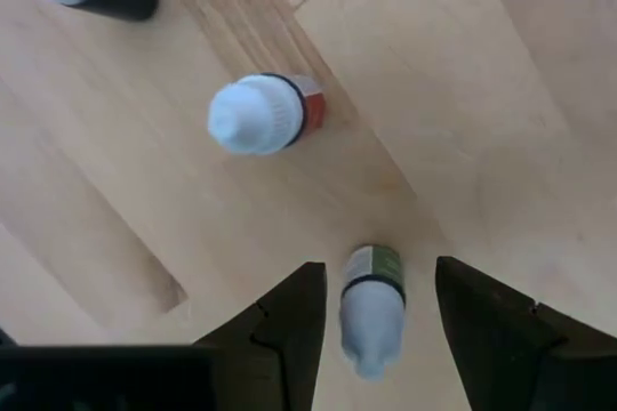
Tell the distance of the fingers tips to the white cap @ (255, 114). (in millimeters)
58 millimeters
